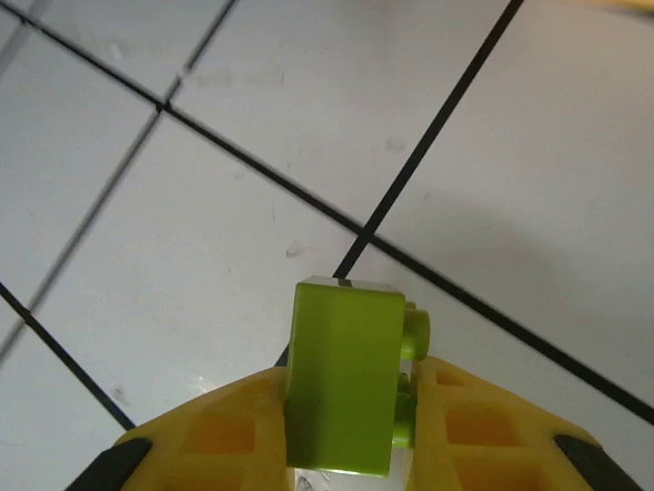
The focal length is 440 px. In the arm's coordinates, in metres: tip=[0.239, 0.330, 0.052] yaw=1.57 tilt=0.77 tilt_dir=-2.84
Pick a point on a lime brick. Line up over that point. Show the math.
Lime brick: pixel (339, 347)
Where the gripper would land: (384, 378)
Offset right in the image ~ 0.006 m, after correcting for the viewing angle (in raw pixels, the point is left of the landing spot)
Offset up in the image ~ 0.009 m
Image right, in the arm's axes = (cos(yaw), sin(yaw)) = (cos(1.57), sin(1.57)) = (0.001, 1.000)
Image up, in the arm's axes = (-sin(yaw), cos(yaw)) = (-1.000, 0.001)
Move = offset right * image right + offset up * image up = 0.006 * (0.001, 1.000) + 0.009 * (-1.000, 0.001) = (-0.009, 0.006) m
Target = tip + move = (0.239, 0.330) + (-0.009, 0.006) = (0.230, 0.336) m
Distance to move = sqrt((-0.009)**2 + 0.006**2) = 0.011 m
Lined up already (within 0.02 m)? 0.011 < 0.02, so yes
